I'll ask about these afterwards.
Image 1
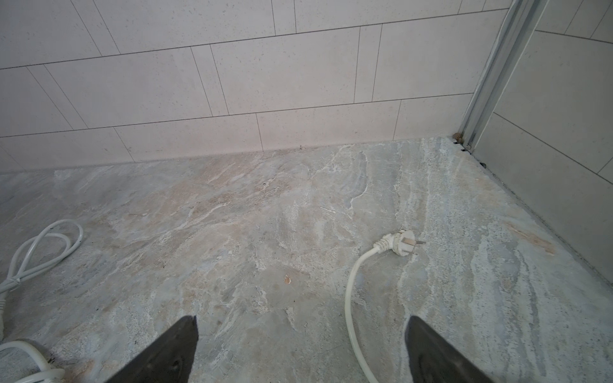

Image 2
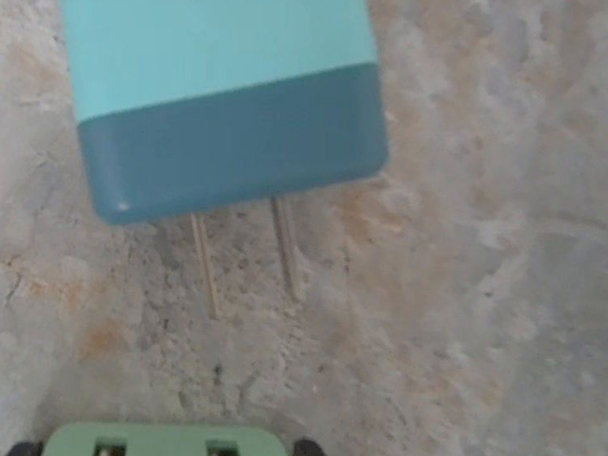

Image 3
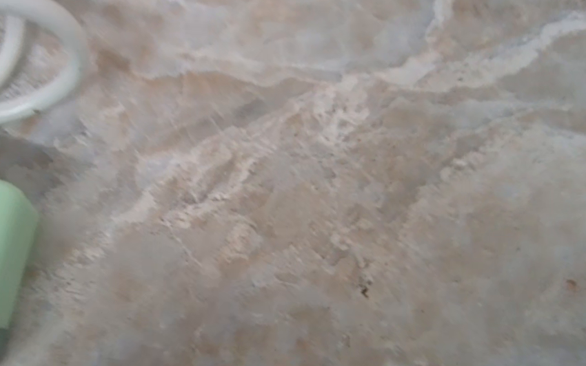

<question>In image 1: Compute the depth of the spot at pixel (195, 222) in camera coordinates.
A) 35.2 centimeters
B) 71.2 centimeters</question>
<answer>A)</answer>
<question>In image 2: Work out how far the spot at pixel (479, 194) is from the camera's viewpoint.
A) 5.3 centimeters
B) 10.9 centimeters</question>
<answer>B)</answer>
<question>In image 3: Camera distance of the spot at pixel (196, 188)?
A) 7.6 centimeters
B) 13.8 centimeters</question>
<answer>B)</answer>
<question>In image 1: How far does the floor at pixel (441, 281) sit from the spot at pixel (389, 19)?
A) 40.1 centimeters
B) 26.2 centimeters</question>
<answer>A)</answer>
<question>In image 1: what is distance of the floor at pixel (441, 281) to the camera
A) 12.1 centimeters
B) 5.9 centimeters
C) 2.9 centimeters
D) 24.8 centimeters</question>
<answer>D)</answer>
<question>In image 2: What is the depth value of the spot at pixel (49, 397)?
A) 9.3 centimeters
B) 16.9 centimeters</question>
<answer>A)</answer>
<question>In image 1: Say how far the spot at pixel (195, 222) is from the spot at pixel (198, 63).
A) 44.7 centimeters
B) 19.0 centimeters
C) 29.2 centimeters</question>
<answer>C)</answer>
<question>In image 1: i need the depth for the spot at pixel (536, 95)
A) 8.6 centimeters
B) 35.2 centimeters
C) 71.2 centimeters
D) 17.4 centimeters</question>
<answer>B)</answer>
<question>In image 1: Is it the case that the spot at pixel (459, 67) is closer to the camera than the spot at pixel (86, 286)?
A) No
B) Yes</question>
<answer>A)</answer>
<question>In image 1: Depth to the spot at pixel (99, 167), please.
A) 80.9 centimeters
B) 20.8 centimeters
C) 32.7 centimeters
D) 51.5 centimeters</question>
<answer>D)</answer>
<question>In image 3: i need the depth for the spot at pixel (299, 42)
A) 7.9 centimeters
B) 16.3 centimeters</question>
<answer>B)</answer>
